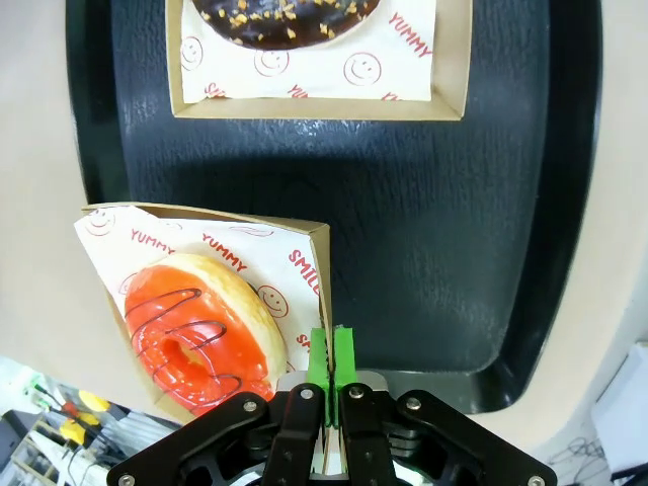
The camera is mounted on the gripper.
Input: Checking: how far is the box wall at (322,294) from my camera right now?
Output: roughly 0.139 meters
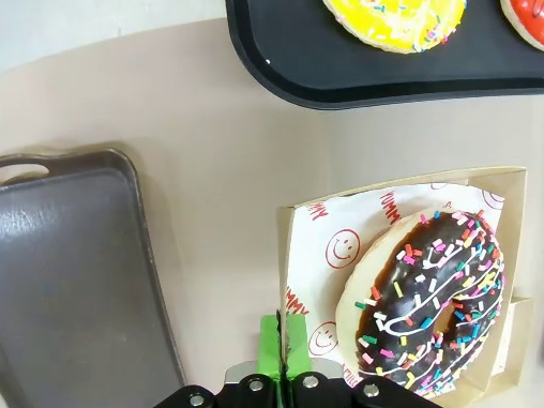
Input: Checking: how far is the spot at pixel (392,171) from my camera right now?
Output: roughly 0.373 meters
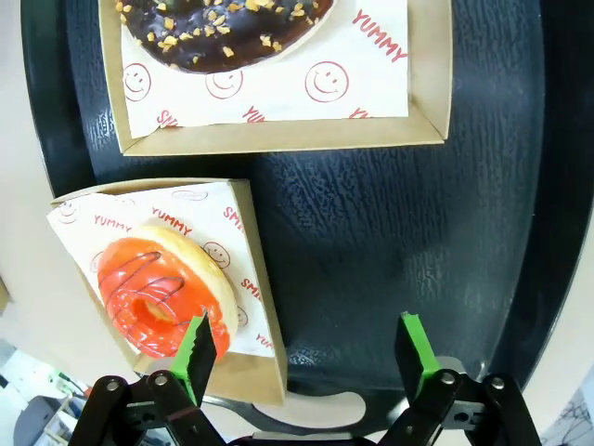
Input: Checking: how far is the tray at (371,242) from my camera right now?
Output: roughly 0.162 meters
